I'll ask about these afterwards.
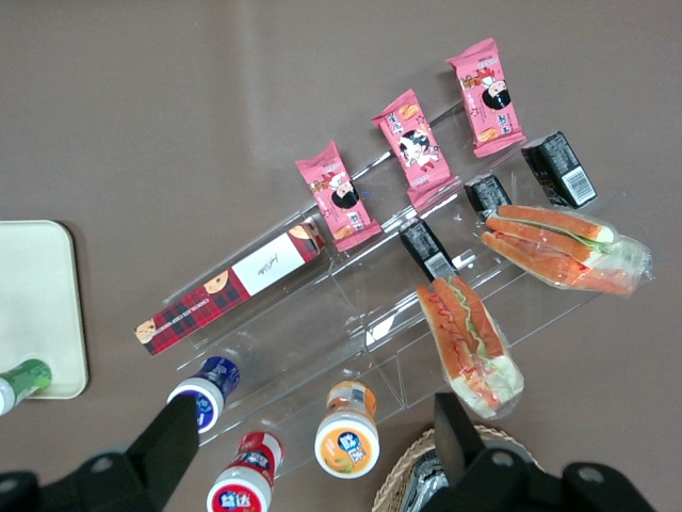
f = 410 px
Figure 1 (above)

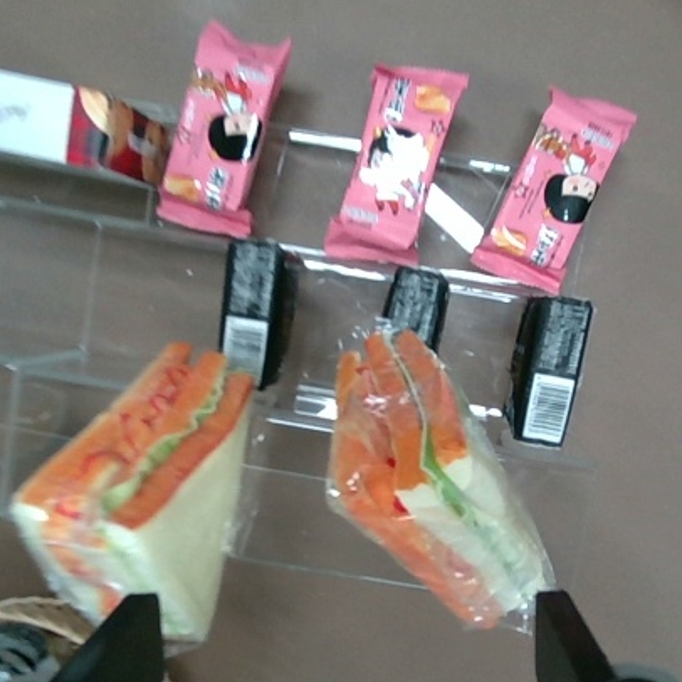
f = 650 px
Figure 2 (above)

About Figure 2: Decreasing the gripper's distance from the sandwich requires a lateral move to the left.
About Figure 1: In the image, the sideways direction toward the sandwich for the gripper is right.
